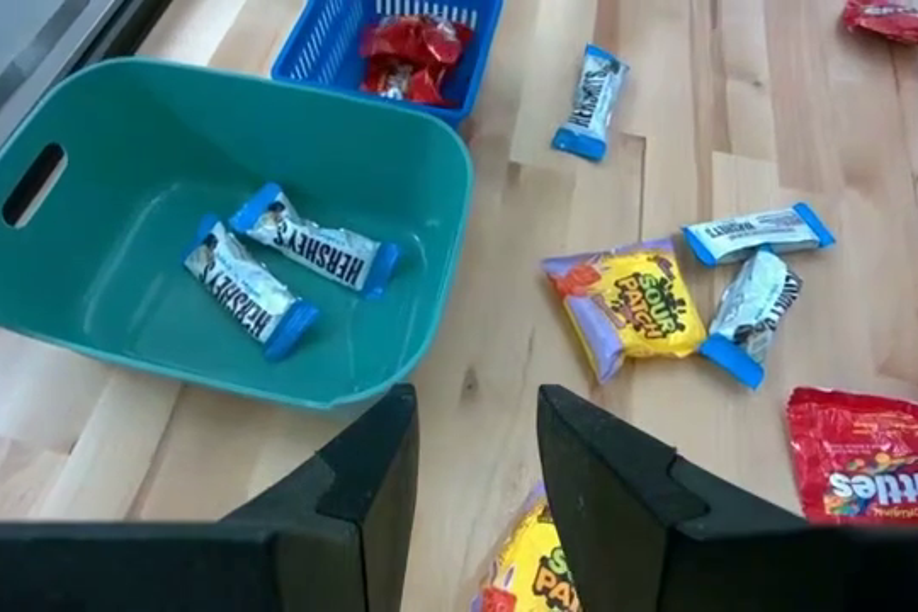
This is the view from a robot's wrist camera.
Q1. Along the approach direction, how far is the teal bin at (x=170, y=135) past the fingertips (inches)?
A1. About 8.5in.

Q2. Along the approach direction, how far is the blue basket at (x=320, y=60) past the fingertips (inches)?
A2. About 11.1in.

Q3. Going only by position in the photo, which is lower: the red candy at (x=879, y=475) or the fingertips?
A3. The red candy at (x=879, y=475).

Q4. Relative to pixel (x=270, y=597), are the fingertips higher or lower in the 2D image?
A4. Higher.

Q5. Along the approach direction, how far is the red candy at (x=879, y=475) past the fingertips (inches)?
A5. About 4.7in.

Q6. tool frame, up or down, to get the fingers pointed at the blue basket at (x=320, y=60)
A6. Up.

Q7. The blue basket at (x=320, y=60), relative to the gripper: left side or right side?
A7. Left.

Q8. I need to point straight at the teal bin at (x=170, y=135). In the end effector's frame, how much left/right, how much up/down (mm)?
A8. Left 152mm; up 44mm.

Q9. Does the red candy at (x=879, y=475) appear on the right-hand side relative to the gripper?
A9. Yes.

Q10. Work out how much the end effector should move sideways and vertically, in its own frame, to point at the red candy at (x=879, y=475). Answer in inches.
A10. Right 7.9in; down 4.1in.

